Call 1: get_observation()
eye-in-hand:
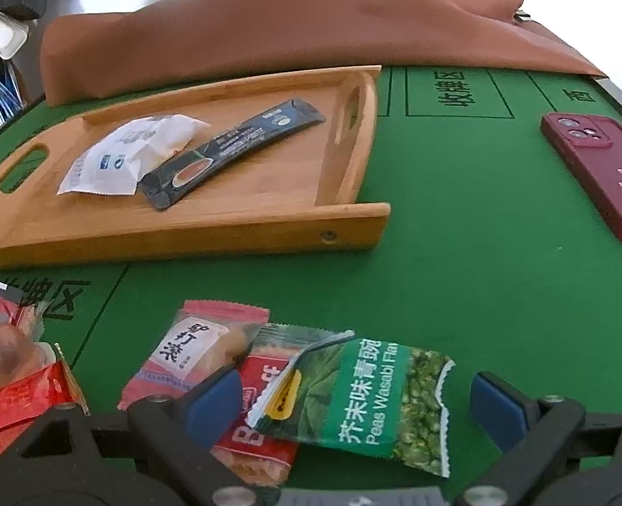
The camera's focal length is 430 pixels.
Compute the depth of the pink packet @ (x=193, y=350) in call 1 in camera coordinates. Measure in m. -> 0.167 m
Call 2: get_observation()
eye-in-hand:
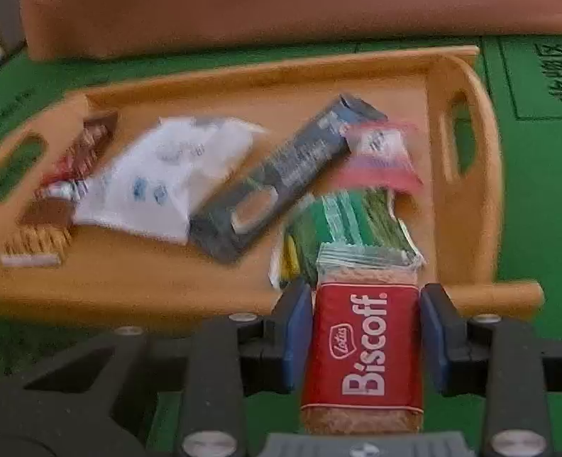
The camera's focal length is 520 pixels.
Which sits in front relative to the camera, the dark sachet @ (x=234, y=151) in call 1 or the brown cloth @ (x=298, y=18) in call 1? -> the dark sachet
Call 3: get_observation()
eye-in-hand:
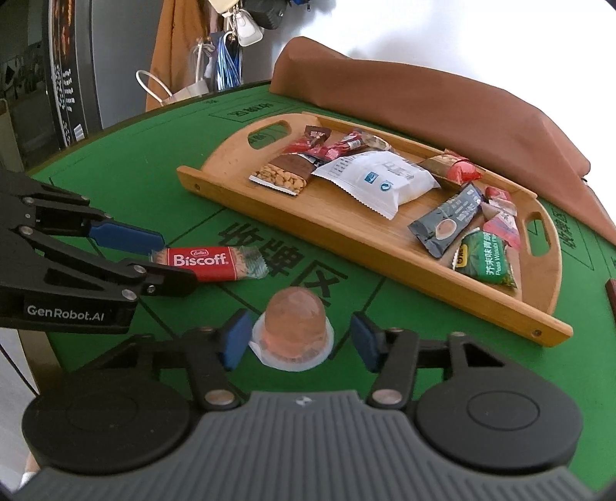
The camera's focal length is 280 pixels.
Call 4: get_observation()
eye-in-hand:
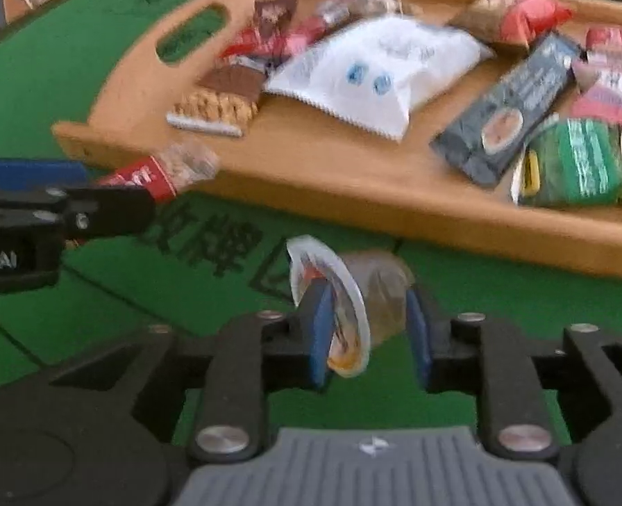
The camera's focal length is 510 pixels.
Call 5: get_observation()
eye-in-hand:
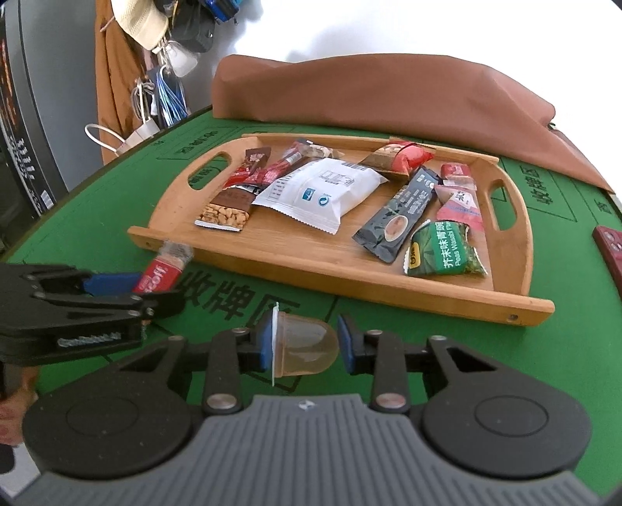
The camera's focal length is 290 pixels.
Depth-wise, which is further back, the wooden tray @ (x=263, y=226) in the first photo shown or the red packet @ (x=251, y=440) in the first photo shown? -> the wooden tray
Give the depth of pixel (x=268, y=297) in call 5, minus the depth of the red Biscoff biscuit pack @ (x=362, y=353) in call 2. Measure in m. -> 0.094 m
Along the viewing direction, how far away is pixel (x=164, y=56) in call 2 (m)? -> 0.581 m
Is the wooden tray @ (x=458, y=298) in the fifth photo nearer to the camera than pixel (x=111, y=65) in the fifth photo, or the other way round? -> the wooden tray @ (x=458, y=298) in the fifth photo
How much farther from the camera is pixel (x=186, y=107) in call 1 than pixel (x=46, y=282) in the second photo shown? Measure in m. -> 0.131 m
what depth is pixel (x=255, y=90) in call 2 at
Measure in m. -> 0.432 m
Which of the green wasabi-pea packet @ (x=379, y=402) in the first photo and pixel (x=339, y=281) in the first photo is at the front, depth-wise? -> the green wasabi-pea packet @ (x=379, y=402) in the first photo
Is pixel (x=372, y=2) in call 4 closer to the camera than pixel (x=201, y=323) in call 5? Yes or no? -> no
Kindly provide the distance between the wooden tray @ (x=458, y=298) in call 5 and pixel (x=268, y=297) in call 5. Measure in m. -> 0.139 m
